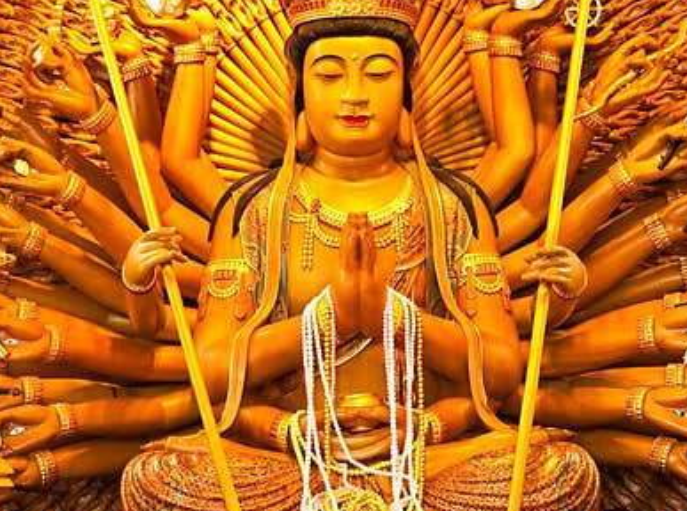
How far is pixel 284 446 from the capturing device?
4.18 metres

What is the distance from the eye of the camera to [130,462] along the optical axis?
423 cm

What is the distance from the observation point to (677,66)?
15.0 ft

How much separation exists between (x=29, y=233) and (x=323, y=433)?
2.23 ft

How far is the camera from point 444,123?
4.72m

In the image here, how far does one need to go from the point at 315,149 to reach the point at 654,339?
701mm

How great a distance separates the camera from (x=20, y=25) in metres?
4.60

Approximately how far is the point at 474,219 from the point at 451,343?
0.28 meters

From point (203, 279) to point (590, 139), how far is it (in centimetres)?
75

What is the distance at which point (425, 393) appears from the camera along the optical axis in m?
4.29

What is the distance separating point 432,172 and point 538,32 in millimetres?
350

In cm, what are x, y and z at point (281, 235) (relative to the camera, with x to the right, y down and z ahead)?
(-11, -4, 435)

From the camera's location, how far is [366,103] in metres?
4.37

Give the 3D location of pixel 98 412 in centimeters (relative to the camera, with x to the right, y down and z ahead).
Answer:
(-43, 28, 436)

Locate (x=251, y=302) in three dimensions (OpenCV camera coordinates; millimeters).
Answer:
(-161, 82, 4311)

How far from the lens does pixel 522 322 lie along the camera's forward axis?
174 inches

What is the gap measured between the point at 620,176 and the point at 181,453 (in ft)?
3.11

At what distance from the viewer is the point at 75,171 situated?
458cm
